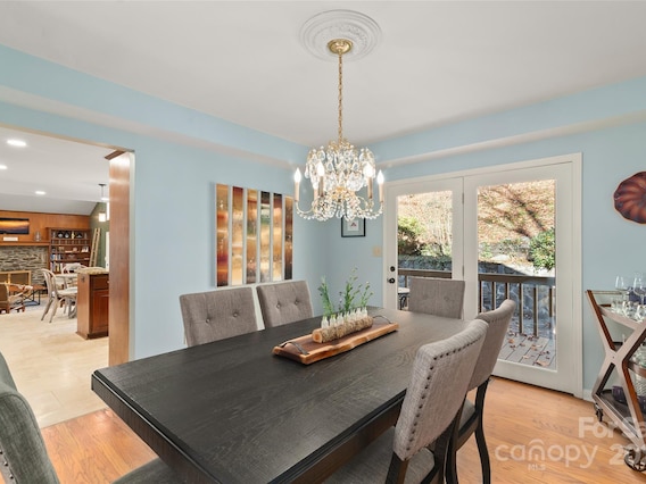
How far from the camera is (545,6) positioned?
5.45ft

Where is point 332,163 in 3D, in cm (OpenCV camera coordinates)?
(6, -50, 212)

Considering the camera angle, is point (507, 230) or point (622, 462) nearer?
point (622, 462)

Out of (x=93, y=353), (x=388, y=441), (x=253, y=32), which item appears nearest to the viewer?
(x=388, y=441)

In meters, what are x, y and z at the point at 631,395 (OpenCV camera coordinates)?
(1.87, 0.93, 1.99)

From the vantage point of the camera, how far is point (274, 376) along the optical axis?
4.56 feet

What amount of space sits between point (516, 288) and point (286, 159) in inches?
107

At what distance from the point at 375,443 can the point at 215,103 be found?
8.95ft

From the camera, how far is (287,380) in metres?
1.36

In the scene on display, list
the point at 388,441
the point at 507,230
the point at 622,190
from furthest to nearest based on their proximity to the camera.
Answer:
the point at 507,230, the point at 622,190, the point at 388,441

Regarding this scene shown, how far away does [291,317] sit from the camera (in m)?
2.56

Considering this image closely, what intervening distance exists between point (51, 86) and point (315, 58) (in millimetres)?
1722

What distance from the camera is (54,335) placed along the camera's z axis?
16.3 ft

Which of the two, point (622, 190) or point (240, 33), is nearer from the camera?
point (240, 33)

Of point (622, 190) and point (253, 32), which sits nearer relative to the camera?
point (253, 32)

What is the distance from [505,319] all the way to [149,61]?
2.60 m

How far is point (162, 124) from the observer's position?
2.78m

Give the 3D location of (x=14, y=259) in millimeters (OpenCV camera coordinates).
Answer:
(-7956, 454, 8908)

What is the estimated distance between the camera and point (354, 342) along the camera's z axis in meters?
1.80

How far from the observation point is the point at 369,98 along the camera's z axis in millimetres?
2715

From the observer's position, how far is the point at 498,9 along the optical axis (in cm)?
168

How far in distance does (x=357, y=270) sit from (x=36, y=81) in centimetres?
336

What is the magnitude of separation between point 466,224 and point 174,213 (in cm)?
283
